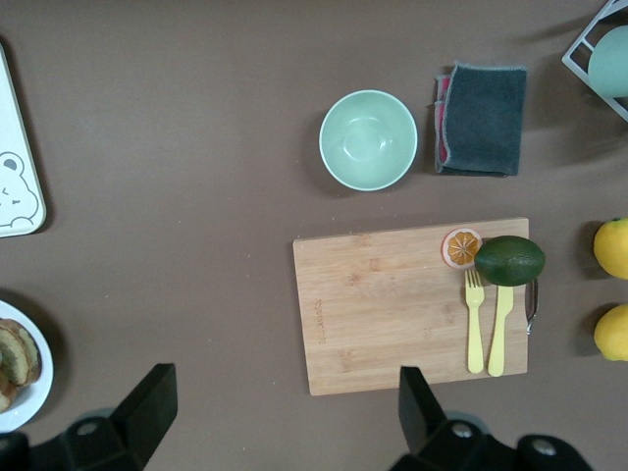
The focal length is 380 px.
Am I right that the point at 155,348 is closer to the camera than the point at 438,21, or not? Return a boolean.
False
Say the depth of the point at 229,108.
It's 503 mm away.
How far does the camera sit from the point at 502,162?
Estimated at 496 mm.
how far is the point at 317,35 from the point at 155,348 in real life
The distance is about 497 mm.
